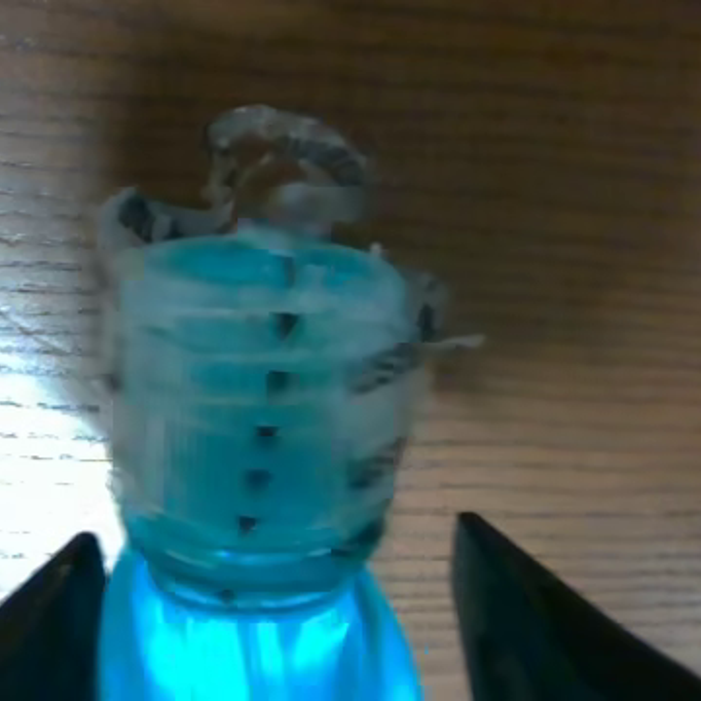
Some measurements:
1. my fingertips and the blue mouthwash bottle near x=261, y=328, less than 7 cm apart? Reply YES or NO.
YES
